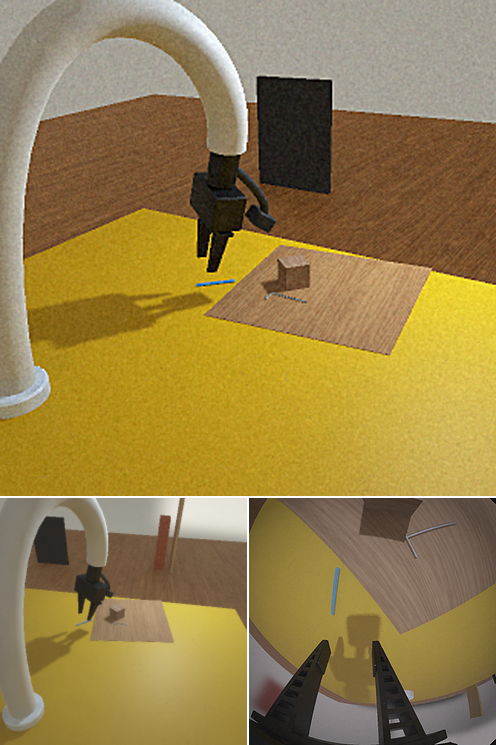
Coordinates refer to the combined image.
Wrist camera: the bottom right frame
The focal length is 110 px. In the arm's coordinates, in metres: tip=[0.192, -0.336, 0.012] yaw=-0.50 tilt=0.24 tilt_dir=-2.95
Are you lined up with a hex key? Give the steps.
Hex key: at (424, 531)
Where the gripper would land: (363, 612)
Offset right in the image ≈ 0.061 m
Offset up in the image ≈ 0.107 m
Image right, in the arm's axes = (cos(yaw), sin(yaw)) = (cos(-0.50), sin(-0.50)) = (0.878, -0.479)
Image up, in the arm's axes = (-sin(yaw), cos(yaw)) = (0.479, 0.878)
Move = offset right * image right + offset up * image up = 0.061 * (0.878, -0.479) + 0.107 * (0.479, 0.878) = (0.105, 0.065) m
New position = tip + move = (0.192, -0.336) + (0.105, 0.065) = (0.297, -0.271) m
Distance to move = sqrt(0.105^2 + 0.065^2) = 0.123 m
Lined up (within 0.02 m)? 0.123 >= 0.02, so no
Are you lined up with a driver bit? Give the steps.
Driver bit: at (334, 590)
Where the gripper would land: (363, 612)
Offset right in the image ≈ -0.034 m
Offset up in the image ≈ 0.031 m
Image right, in the arm's axes = (cos(yaw), sin(yaw)) = (cos(-0.50), sin(-0.50)) = (0.878, -0.479)
Image up, in the arm's axes = (-sin(yaw), cos(yaw)) = (0.479, 0.878)
Move = offset right * image right + offset up * image up = -0.034 * (0.878, -0.479) + 0.031 * (0.479, 0.878) = (-0.015, 0.044) m
New position = tip + move = (0.192, -0.336) + (-0.015, 0.044) = (0.177, -0.292) m
Distance to move = sqrt((-0.015)^2 + 0.044^2) = 0.046 m
Lined up (within 0.02 m)? 0.046 >= 0.02, so no
